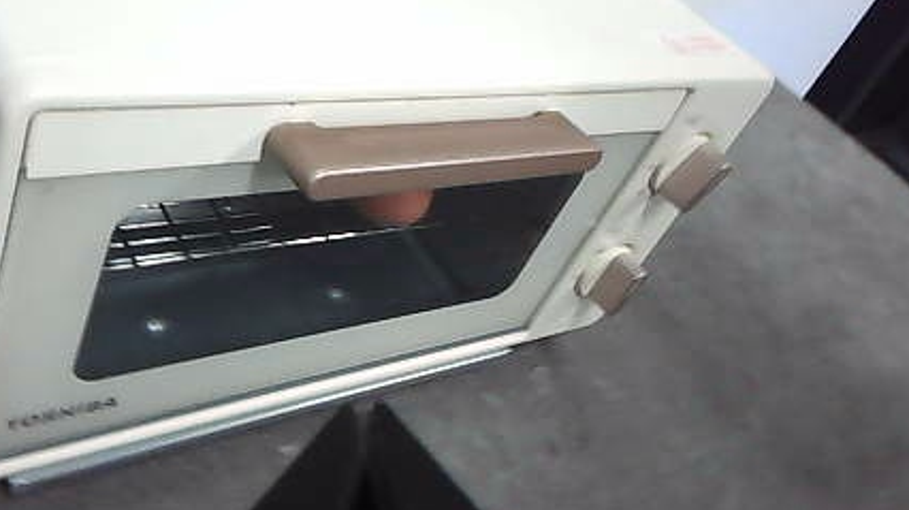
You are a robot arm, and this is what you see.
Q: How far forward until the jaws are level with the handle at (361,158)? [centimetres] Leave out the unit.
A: 18.3
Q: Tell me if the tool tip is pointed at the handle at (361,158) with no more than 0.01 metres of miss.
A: No.
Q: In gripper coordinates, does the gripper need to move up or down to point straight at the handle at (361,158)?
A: down
